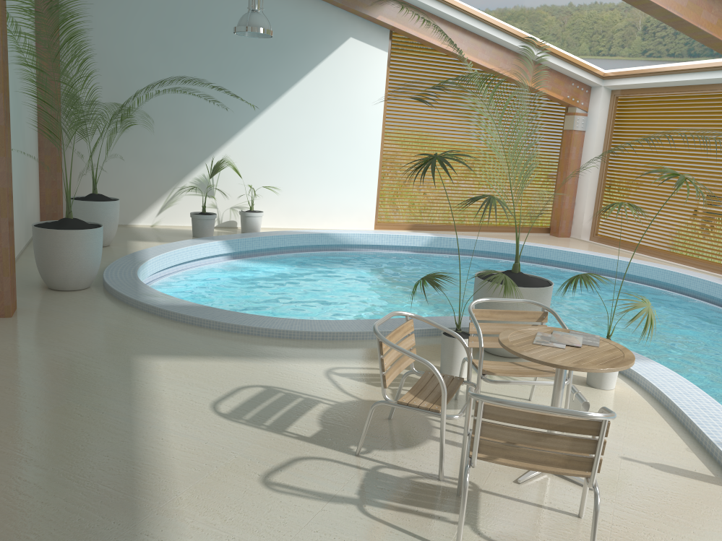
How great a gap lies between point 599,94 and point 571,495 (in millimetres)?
10988

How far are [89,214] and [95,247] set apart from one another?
2.29 meters

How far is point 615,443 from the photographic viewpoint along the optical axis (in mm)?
3956

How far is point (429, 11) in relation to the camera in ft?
37.0

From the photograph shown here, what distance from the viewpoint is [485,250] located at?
1168 cm

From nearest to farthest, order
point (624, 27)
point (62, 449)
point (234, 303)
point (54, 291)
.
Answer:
point (62, 449) → point (54, 291) → point (234, 303) → point (624, 27)

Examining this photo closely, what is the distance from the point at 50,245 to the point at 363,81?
22.7ft

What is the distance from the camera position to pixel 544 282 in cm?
545

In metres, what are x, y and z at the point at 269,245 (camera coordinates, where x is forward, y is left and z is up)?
(10.35, 1.47, 0.40)

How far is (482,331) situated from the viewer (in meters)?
4.26

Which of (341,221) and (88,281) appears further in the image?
(341,221)

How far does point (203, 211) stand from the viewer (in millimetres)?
10134

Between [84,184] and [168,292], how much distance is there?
380cm

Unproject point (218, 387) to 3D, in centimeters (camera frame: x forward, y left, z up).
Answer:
(435, 97, -79)

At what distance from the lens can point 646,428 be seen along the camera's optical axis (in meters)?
4.21

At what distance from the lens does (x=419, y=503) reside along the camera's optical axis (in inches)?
123

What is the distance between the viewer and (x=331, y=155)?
1162 centimetres

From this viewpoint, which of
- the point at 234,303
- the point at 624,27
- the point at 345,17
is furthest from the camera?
the point at 624,27

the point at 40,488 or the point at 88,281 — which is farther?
the point at 88,281

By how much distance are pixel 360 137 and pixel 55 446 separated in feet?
29.9

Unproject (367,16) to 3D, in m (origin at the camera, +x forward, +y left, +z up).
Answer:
(11.09, -0.11, 4.39)

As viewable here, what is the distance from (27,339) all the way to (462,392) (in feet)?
11.0

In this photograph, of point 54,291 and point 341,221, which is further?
point 341,221
